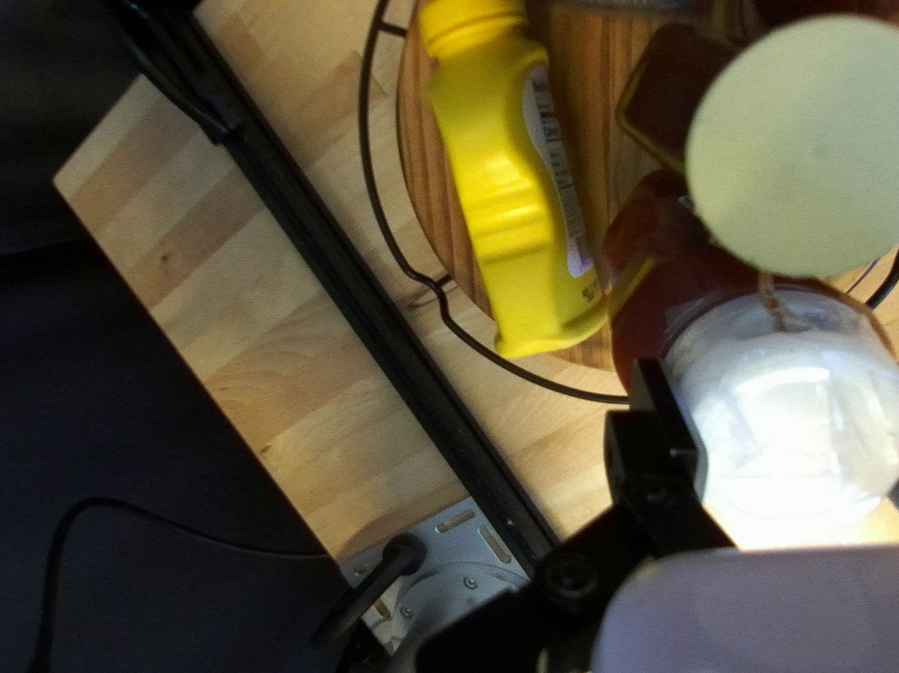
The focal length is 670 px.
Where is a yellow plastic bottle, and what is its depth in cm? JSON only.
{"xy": [501, 190], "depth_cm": 24.2}
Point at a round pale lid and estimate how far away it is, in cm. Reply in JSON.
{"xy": [821, 147], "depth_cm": 9.3}
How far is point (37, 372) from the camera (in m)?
0.683
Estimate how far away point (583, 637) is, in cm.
9.7
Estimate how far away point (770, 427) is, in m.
0.139
